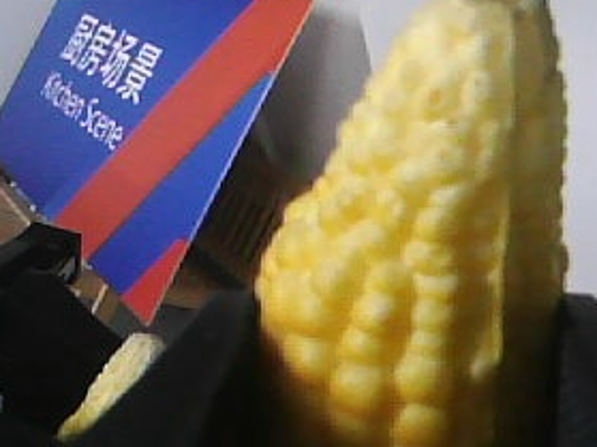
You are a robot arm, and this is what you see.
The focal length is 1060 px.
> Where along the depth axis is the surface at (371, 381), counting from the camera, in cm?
10.3 centimeters.
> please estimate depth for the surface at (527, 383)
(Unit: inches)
4.2 inches.
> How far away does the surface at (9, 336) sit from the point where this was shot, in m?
0.333 meters.
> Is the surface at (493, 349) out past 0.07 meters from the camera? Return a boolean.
True
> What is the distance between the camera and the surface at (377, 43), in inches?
34.8 inches.
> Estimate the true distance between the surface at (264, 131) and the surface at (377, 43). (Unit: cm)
30.3 centimeters.
